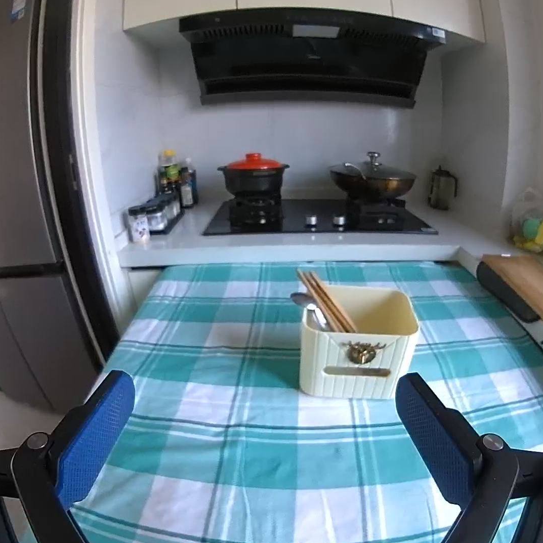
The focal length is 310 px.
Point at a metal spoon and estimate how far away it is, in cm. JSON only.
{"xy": [300, 298], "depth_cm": 45.4}
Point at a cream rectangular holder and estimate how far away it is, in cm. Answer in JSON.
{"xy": [340, 365], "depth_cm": 40.8}
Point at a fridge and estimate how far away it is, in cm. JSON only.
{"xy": [19, 164], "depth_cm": 66.1}
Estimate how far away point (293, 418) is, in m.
0.413
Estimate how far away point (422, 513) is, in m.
0.257
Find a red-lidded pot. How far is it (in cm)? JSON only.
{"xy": [255, 175], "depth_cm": 97.7}
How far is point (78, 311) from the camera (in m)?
0.887
